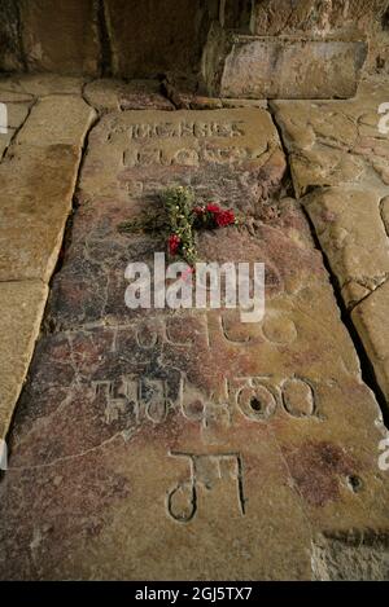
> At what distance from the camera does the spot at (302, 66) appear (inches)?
~94.9 in
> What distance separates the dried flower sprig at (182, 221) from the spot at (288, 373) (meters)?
~0.577 m
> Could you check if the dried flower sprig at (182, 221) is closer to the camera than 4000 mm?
Yes
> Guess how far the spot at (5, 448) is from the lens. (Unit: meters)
~1.450 m
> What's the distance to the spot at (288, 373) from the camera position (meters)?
~1.583 m
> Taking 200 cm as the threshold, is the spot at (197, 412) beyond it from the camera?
No
